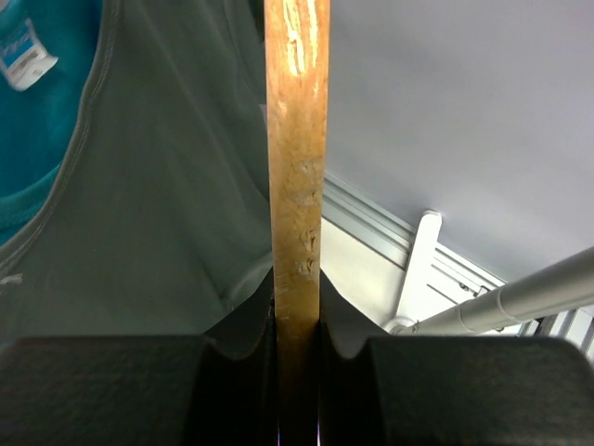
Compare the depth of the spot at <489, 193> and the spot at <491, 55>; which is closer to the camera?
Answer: spot at <491, 55>
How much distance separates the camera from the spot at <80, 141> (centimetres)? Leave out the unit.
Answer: 17.8
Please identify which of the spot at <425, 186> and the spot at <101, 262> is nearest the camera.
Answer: spot at <101, 262>
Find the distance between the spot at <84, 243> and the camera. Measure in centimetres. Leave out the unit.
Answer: 19.3
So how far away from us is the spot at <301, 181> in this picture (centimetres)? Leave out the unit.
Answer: 8.1
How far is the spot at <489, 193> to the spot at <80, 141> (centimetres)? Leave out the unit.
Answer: 39.5
